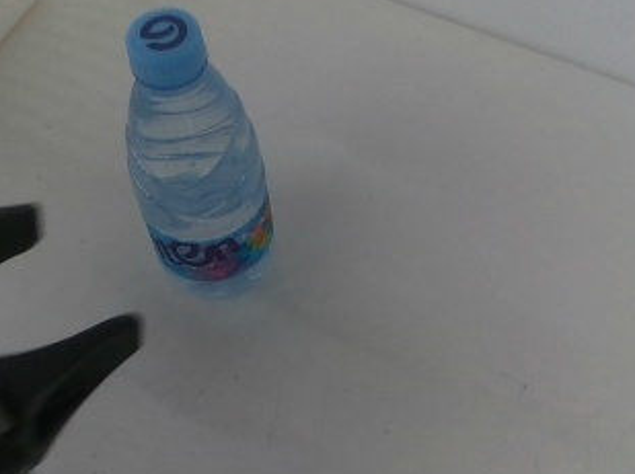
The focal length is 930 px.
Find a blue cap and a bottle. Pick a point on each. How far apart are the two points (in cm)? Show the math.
Blue cap: pixel (163, 40), depth ≈ 38.2 cm
Bottle: pixel (190, 136), depth ≈ 41.2 cm
Difference across the image ≈ 3.4 cm
Depth difference = 41.2 - 38.2 = 3.0 cm
Distance = √(difference across the image² + depth difference²) = √(3.4² + 3.0²) = 4.5 cm
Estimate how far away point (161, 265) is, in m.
0.524
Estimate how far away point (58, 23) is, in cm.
62.8
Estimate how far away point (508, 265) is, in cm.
50.9
